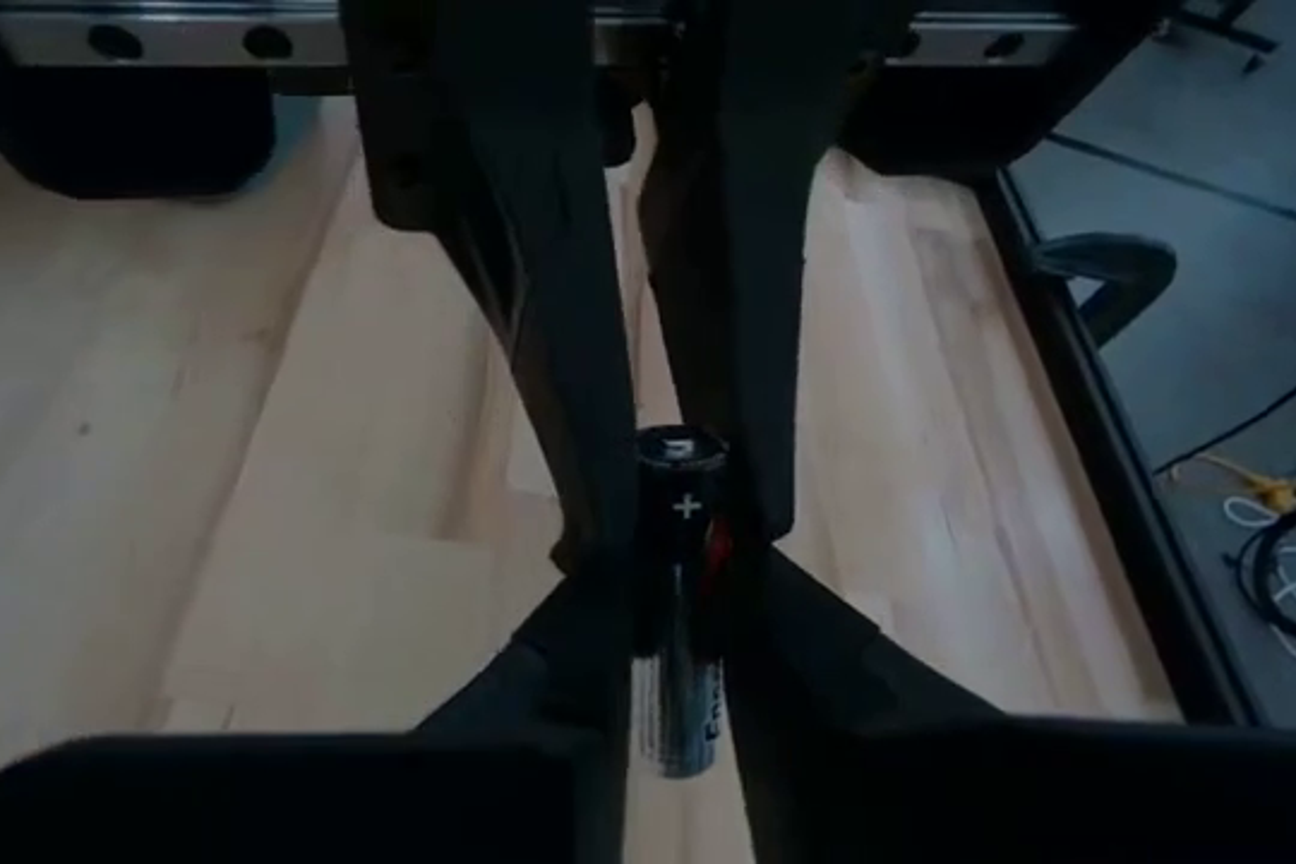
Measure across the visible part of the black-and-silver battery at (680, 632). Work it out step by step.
Physical size ≈ 4.8 cm
Edge pixels: (678, 776), (685, 428)
Size in pixels = √((685 − 678)² + (776 − 428)²) = 348 px
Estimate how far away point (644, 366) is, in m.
0.351
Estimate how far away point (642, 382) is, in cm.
34.6
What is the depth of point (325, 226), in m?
0.347
